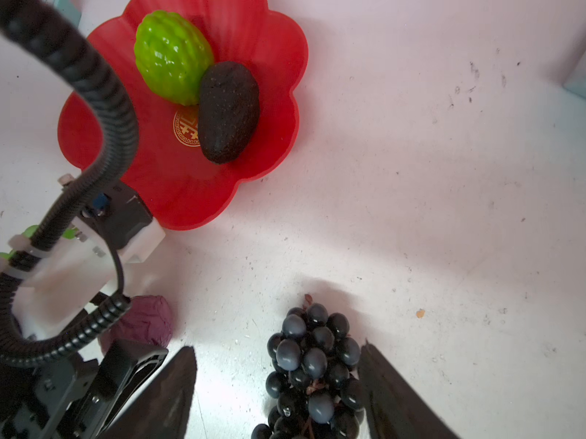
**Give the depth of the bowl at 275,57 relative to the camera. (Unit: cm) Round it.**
Looks like 24 centimetres.

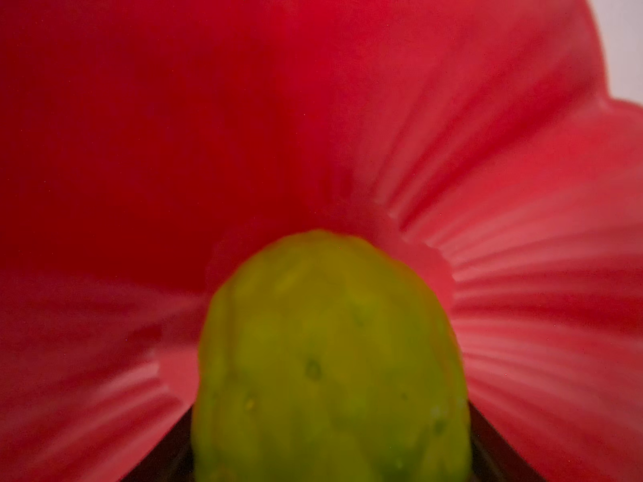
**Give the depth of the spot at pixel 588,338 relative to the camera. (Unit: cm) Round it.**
Looks like 11 centimetres.

